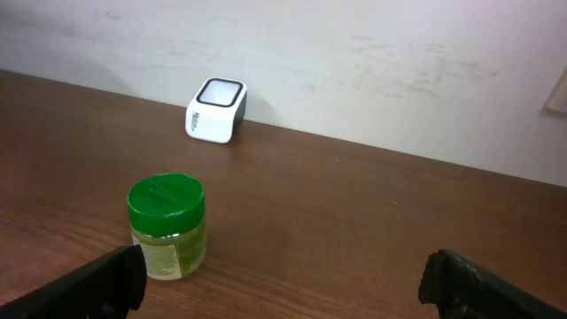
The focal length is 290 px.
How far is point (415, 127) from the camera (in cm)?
57.7
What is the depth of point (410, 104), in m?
0.558
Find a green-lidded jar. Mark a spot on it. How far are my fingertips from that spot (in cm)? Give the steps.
Where the fingertips would meet: at (280, 264), depth ≈ 9.5 cm
Green-lidded jar: at (166, 198), depth ≈ 25.5 cm
Forward = object depth − fingertip depth = 25.5 − 9.5 = 16.0 cm
Right of the fingertips ≈ -10.2 cm
Down from the fingertips ≈ 0.0 cm
Distance = √(forward² + right² + down²) = √(16.0² + (-10.2)² + 0.0²) = 19.0 cm
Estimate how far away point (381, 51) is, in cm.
52.7
